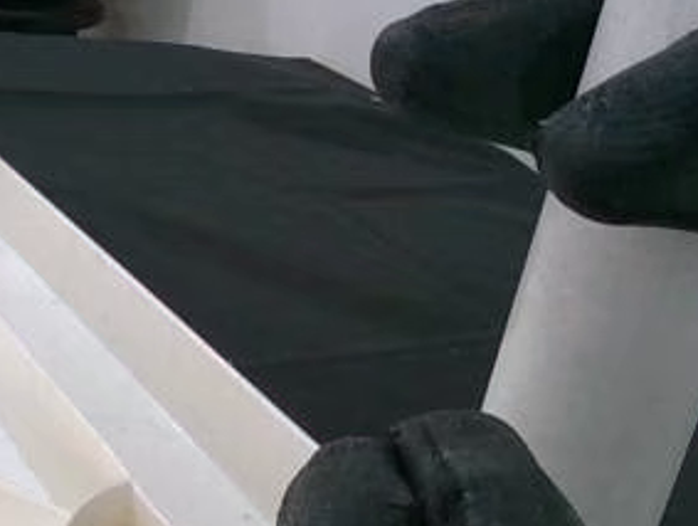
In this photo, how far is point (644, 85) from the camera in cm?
13.3

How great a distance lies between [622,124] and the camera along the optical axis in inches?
5.17

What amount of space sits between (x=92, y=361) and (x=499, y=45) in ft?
0.637

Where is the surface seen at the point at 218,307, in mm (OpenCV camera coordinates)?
(-55, 19, 431)

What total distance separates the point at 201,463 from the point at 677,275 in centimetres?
15.6

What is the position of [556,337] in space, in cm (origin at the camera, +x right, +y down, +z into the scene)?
(3.7, 1.3, 17.5)

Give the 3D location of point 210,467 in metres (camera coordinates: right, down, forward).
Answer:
(-0.037, 0.056, 0.273)

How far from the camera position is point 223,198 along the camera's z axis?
0.578 m

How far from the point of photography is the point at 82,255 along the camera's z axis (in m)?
0.354

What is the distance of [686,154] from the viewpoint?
131mm

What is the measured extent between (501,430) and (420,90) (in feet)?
0.338

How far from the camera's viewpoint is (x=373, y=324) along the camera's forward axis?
1.481ft

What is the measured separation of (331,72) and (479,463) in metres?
0.861

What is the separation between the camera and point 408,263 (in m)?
0.539

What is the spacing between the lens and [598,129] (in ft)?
0.433

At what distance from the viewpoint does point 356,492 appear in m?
0.078

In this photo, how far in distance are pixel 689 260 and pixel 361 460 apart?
9.5 centimetres
